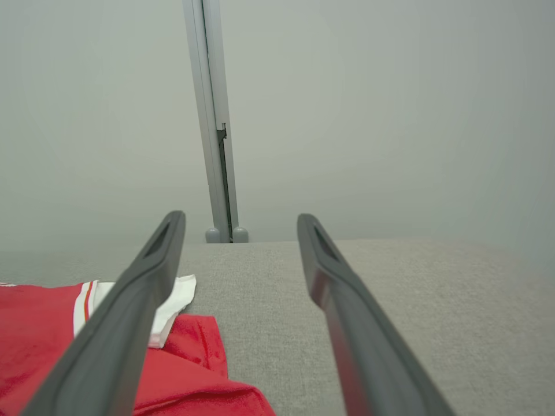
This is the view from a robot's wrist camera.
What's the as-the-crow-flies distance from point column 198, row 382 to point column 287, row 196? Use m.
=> 0.520
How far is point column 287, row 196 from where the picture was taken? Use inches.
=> 26.7
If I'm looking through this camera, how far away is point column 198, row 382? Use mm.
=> 185
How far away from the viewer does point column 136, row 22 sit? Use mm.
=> 516
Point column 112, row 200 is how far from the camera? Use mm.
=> 666
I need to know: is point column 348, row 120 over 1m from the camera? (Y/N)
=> N
